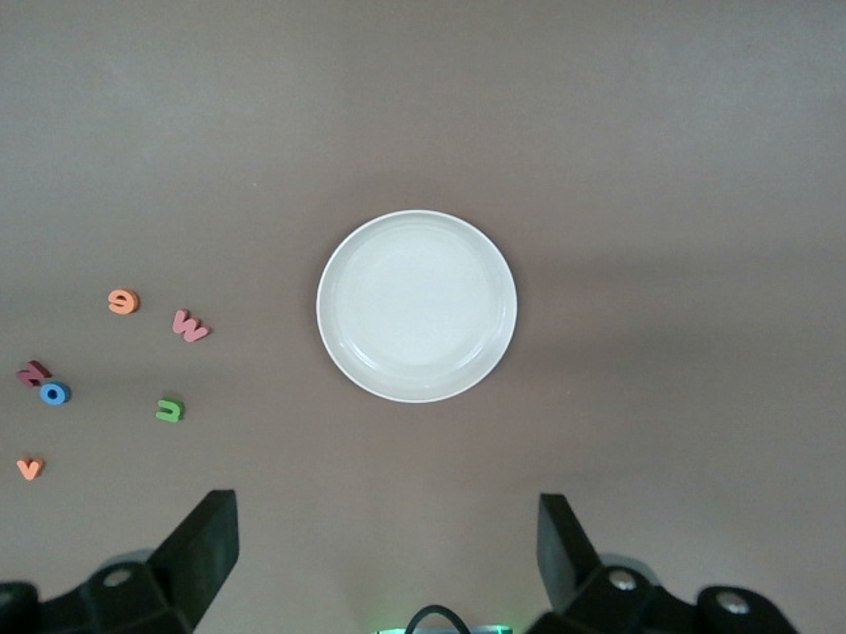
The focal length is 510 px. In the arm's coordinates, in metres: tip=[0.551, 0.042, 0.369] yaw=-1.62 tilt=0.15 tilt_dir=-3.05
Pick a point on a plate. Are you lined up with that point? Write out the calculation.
Plate: pixel (415, 291)
Going straight down, the gripper lands at: (403, 283)
Offset right in the image ≈ 0.011 m
Offset up in the image ≈ -0.008 m
Image right, in the arm's axes = (cos(yaw), sin(yaw)) = (cos(-1.62), sin(-1.62)) = (-0.049, -0.999)
Image up, in the arm's axes = (-sin(yaw), cos(yaw)) = (0.999, -0.049)
Move = offset right · image right + offset up · image up = 0.011 · (-0.049, -0.999) + (-0.008) · (0.999, -0.049) = (-0.009, -0.011) m
Target = tip + move = (0.551, 0.042) + (-0.009, -0.011) = (0.542, 0.031) m
Length of the move = √((-0.009)² + (-0.011)²) = 0.014 m
Lined up (within 0.02 m)? 0.014 < 0.02, so yes
